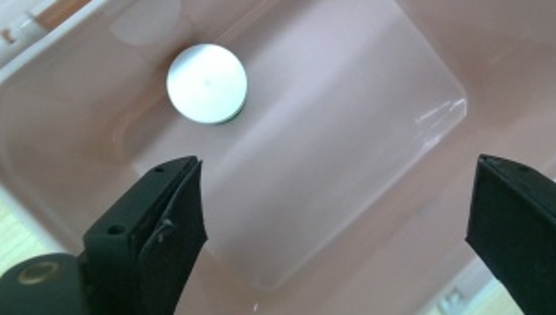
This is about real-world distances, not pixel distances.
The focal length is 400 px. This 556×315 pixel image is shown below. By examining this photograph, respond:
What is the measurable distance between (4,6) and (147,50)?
0.061 meters

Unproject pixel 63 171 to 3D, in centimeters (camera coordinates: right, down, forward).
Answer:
(-9.0, 0.6, 17.1)

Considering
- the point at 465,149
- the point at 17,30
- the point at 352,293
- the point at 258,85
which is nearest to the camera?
the point at 17,30

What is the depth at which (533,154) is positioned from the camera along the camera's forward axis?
17.6 centimetres

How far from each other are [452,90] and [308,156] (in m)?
0.112

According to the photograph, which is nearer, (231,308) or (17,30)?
(17,30)

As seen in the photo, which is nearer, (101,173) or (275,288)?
(101,173)

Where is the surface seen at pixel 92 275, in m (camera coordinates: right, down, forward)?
(-0.032, 0.020, 0.070)

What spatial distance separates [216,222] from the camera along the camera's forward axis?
0.261 m

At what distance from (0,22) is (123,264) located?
130mm

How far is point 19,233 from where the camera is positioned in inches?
9.89

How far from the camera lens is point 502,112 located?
0.236 metres

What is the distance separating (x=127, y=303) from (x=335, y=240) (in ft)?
0.684

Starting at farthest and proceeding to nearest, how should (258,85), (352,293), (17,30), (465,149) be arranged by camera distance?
(258,85) > (465,149) > (352,293) > (17,30)

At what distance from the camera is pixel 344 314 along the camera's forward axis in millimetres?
184

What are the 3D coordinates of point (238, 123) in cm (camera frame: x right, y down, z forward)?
(-2.5, -2.2, 26.0)

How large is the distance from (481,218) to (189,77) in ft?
0.503

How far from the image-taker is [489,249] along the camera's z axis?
0.093 meters

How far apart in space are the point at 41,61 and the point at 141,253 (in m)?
0.096

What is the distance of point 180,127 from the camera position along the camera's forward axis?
25.7 centimetres

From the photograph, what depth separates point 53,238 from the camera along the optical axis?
0.132 metres

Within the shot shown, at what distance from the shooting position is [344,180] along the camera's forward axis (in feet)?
0.876

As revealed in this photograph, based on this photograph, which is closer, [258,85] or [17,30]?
[17,30]
